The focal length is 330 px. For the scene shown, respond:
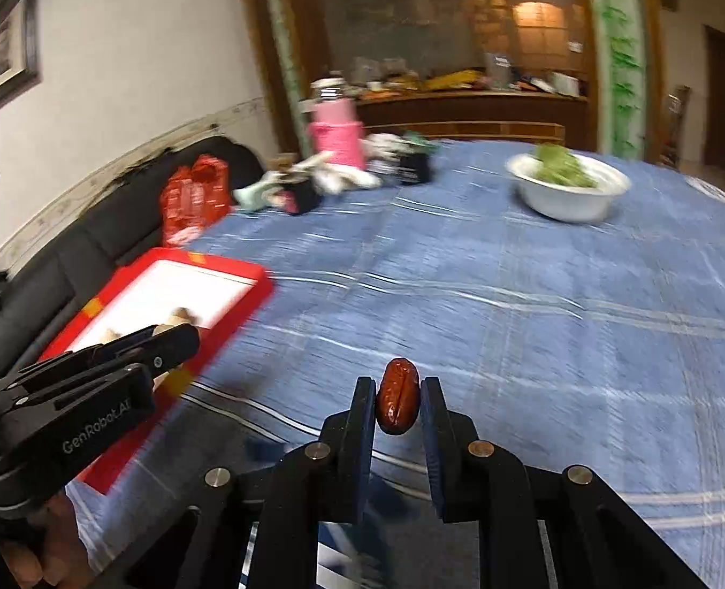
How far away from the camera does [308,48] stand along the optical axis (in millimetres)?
1259

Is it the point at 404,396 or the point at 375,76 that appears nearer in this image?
the point at 404,396

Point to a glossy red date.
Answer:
(398,403)

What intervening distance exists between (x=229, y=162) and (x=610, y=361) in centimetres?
152.8

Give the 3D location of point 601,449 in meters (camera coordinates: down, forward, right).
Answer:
(0.086, 0.131, 0.129)

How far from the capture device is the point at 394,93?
45.35 inches

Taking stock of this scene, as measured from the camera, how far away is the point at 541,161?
1.115ft

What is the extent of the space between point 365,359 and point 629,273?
0.25 m

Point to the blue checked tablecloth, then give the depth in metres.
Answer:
(573, 319), 0.211 metres

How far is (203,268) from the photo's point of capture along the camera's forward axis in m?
0.38

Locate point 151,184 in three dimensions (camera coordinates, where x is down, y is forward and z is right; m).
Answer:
(-0.457, 1.118, -0.890)

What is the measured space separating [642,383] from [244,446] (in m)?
0.26

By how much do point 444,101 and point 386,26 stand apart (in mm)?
560

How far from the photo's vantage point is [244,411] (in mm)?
210

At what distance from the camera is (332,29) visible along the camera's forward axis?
126.2cm

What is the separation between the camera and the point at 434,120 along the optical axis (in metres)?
1.11

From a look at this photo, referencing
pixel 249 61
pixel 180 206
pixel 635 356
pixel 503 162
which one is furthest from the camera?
pixel 249 61

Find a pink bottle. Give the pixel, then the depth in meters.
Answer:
(336,129), 0.510 meters

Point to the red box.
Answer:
(236, 282)

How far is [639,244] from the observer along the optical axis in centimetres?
26.1

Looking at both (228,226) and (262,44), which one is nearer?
(228,226)
